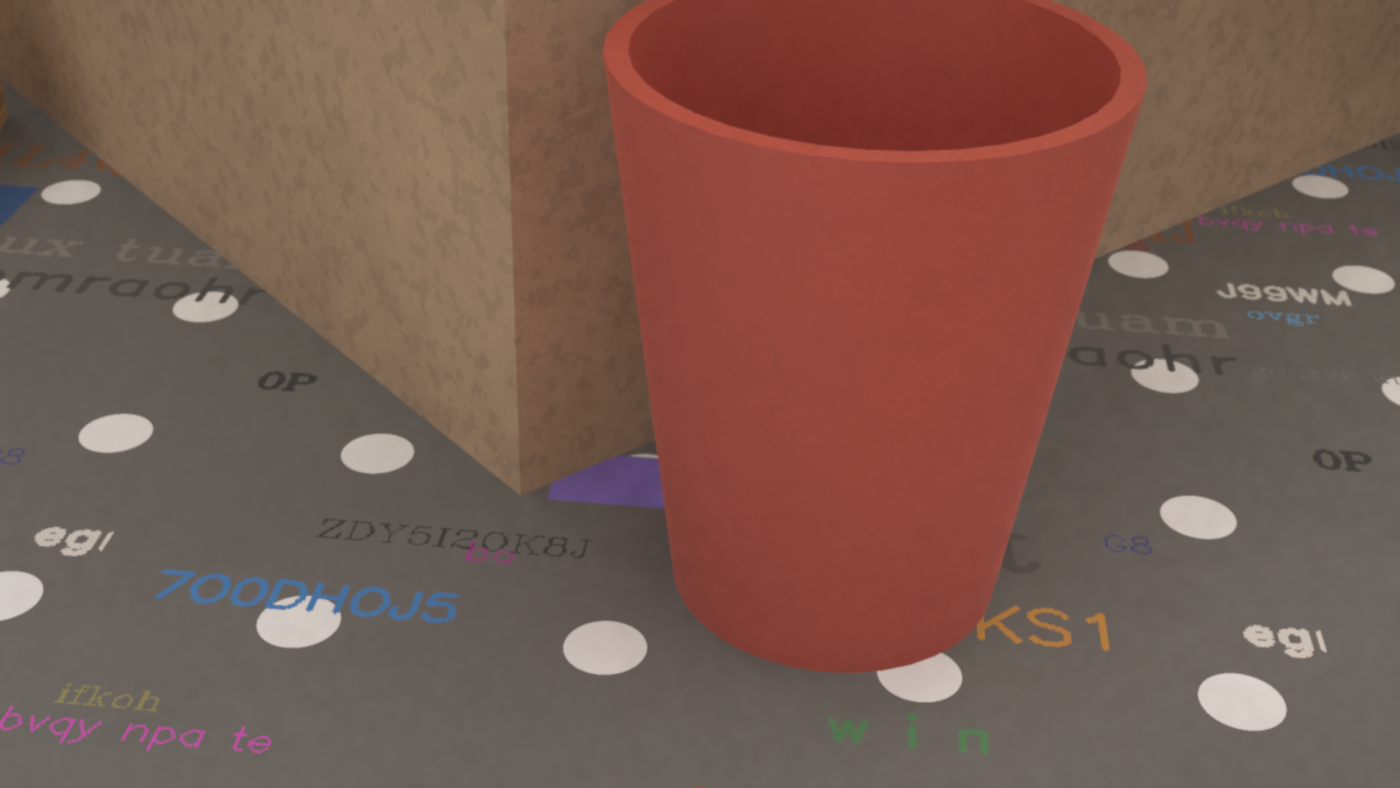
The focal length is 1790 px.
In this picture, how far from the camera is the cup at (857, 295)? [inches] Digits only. 7.9
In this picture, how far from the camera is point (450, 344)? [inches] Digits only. 10.8
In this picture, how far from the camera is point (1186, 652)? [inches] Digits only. 9.6
